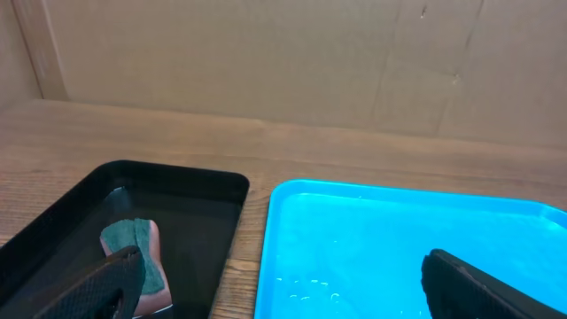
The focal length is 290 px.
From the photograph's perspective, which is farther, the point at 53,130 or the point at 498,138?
the point at 498,138

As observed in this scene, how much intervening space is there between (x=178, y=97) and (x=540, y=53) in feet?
2.314

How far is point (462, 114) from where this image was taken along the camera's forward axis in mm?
592

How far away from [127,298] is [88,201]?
0.981ft

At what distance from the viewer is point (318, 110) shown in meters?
0.602

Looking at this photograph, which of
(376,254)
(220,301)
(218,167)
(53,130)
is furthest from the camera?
(53,130)

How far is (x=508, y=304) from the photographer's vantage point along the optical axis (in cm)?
6.1

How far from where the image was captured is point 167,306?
0.239 meters

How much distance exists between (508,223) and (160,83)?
0.638 metres

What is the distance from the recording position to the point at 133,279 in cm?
8.9

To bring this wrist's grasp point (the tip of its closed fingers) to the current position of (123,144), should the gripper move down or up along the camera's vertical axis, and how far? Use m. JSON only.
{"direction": "up", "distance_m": 0.060}

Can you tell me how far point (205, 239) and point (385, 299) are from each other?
0.192m

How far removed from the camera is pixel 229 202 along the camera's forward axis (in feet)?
1.207

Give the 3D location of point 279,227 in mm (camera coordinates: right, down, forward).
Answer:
(-6, 79, 341)

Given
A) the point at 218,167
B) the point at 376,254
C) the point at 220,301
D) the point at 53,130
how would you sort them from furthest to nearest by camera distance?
the point at 53,130 > the point at 218,167 > the point at 376,254 > the point at 220,301

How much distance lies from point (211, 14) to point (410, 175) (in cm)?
45.1

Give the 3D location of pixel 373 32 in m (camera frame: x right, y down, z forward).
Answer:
(0.164, -0.237, 0.528)

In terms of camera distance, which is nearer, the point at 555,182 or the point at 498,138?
the point at 555,182

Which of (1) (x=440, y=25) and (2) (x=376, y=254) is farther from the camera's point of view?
(1) (x=440, y=25)

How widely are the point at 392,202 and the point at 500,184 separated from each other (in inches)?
8.55

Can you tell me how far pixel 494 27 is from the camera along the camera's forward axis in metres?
0.515

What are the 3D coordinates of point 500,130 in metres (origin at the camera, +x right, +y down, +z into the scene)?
(0.460, -0.064, 0.605)

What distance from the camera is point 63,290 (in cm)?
6.4

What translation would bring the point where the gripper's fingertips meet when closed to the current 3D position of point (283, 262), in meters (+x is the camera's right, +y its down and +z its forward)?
(0.000, 0.072, 0.203)

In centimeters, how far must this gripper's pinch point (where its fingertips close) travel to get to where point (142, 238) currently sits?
22.5

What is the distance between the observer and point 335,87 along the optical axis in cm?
57.8

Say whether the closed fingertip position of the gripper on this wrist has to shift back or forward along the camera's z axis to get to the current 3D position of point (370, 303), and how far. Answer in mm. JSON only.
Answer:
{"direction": "forward", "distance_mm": 171}
